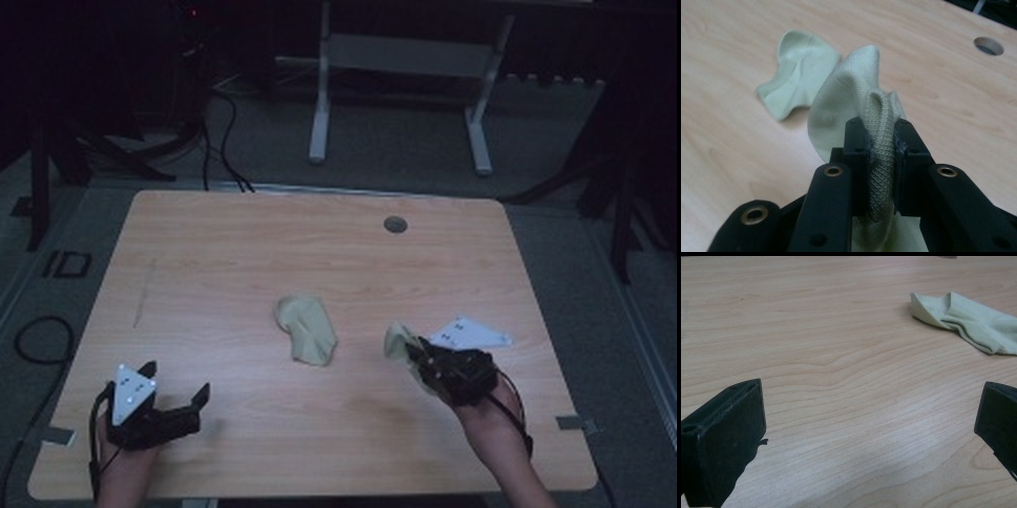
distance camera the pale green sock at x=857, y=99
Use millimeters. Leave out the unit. 105
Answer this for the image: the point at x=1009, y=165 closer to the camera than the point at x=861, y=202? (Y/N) N.
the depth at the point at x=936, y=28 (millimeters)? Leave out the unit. 391
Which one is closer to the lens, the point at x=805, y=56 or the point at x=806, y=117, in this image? point at x=806, y=117
